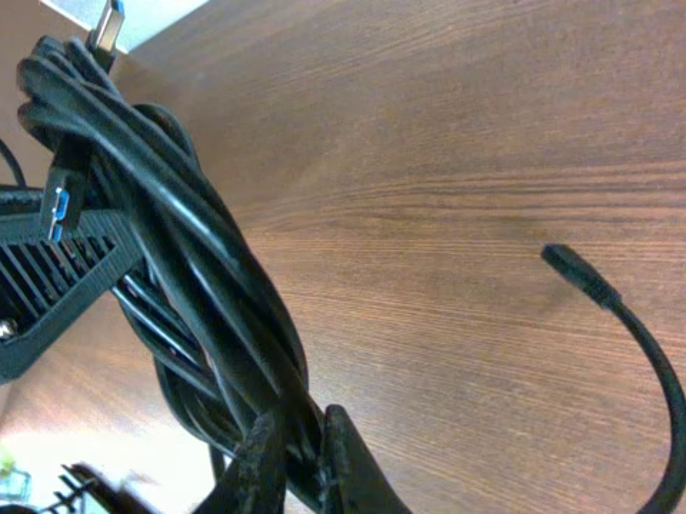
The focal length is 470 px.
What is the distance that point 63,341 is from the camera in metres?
0.727

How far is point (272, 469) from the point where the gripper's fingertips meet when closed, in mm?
28

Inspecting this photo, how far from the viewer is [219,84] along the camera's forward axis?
0.647 m

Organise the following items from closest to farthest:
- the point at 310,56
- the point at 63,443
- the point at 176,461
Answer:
the point at 176,461, the point at 310,56, the point at 63,443

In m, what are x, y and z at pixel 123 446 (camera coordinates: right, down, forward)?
(-0.260, 0.224, 0.529)

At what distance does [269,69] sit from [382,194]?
0.933ft

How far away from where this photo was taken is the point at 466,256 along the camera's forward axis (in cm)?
33.3

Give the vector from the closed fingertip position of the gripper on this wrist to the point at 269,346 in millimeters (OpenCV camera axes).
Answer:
(-9, -15, 7)

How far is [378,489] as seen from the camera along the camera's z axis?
2.42 inches

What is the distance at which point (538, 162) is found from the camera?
0.322 metres

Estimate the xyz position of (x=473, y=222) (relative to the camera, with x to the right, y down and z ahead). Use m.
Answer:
(0.092, -0.025, 0.338)

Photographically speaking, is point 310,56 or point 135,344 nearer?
point 310,56

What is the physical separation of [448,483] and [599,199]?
0.650 ft

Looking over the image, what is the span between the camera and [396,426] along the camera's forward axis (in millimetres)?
326

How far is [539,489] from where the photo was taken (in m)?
0.263

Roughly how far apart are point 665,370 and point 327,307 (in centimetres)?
23.4

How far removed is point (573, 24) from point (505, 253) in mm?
172

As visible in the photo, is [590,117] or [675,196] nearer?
[675,196]

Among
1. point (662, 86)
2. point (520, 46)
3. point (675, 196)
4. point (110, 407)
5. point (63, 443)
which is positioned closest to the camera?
point (675, 196)

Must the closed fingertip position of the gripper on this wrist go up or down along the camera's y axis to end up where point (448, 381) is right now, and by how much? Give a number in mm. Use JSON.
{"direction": "down", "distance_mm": 48}

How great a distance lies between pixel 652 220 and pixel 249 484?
0.931ft

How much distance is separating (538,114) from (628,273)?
12.7 centimetres

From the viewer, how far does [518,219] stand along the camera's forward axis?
31.8cm

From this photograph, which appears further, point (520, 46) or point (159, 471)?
point (159, 471)

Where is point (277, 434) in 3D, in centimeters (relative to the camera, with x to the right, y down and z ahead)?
(-1.1, 3.0, 7.7)

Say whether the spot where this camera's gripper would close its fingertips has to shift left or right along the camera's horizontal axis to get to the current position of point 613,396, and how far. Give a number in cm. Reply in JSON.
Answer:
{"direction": "right", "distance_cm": 15.1}

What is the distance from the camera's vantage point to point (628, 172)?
0.936 ft
